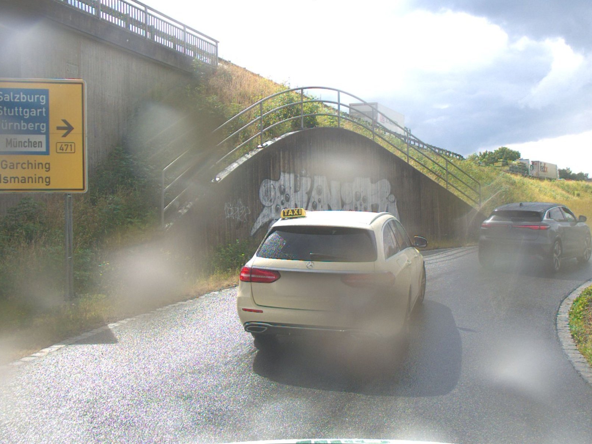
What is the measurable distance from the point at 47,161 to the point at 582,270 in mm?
11386

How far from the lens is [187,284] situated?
11.1m

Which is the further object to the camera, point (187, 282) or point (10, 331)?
point (187, 282)

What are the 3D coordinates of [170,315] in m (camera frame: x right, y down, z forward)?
(-1.80, 1.27, 8.63)

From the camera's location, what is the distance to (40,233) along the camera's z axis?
13088 millimetres

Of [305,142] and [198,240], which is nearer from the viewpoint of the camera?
[198,240]

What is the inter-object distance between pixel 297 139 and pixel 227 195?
11.4ft

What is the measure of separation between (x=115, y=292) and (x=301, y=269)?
5.69m

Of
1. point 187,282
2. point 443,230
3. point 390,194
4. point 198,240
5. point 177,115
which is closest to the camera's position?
point 187,282

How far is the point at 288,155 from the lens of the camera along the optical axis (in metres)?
17.1

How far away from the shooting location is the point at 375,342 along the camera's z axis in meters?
5.67

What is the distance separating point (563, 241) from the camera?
13.7 meters

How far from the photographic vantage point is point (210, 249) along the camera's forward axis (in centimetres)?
1424

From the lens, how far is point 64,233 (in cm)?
1325

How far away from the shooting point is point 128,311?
8868 millimetres

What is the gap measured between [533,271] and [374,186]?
7.52m

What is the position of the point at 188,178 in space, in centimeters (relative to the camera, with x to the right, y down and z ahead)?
(-269, -104, 1508)

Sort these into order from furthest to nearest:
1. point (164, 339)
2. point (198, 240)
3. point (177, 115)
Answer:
point (177, 115)
point (198, 240)
point (164, 339)

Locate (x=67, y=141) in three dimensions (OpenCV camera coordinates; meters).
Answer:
(-3.79, -1.27, 10.01)

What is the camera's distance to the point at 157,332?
751 cm

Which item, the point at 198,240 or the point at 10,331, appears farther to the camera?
the point at 198,240

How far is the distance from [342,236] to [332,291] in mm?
524

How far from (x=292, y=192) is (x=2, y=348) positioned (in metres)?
11.0
